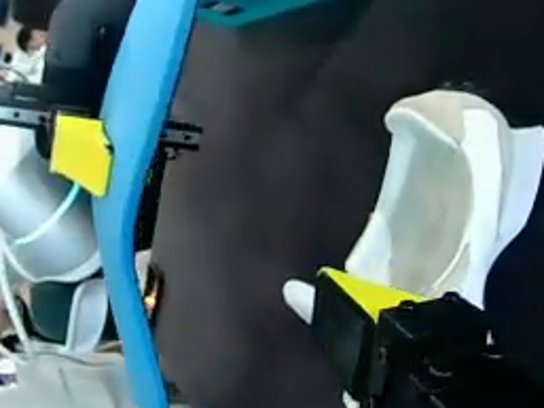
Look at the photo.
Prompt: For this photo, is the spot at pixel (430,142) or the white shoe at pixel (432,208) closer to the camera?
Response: the spot at pixel (430,142)

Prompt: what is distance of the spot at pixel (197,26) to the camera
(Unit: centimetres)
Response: 85.0 cm

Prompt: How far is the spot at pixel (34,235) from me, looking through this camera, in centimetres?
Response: 38.8 cm

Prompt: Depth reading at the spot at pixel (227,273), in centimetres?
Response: 66.4 cm

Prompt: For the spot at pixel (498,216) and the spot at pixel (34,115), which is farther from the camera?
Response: the spot at pixel (498,216)

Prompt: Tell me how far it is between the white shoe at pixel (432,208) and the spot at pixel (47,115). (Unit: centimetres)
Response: 26.0 cm

